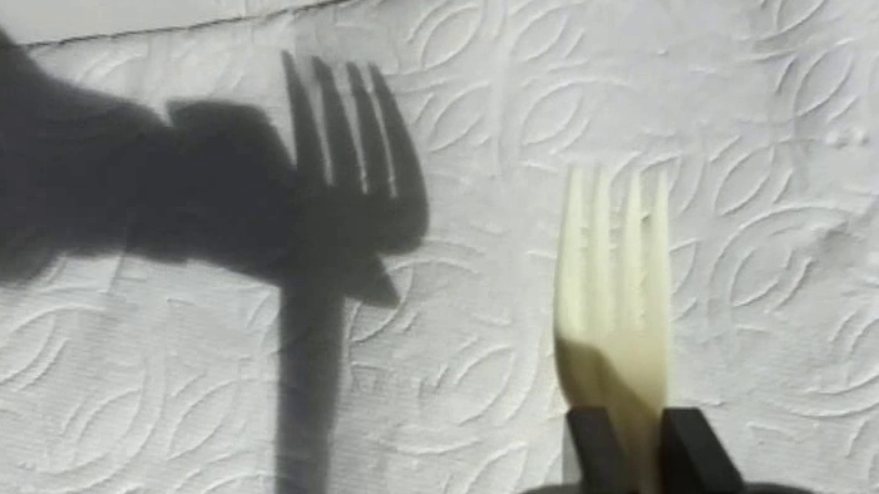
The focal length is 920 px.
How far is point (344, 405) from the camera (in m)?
0.24
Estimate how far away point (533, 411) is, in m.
0.24
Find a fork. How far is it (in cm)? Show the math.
Position in the image: (610, 258)
Endpoints: (557, 367), (668, 367)
Apparent span = 668 - 557 = 111 px
Actual span ≈ 2.2 cm
Depth = focal length × actual span / apparent span = 920 × 2.2 / 111 = 18.2 cm
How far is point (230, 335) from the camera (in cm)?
25.3
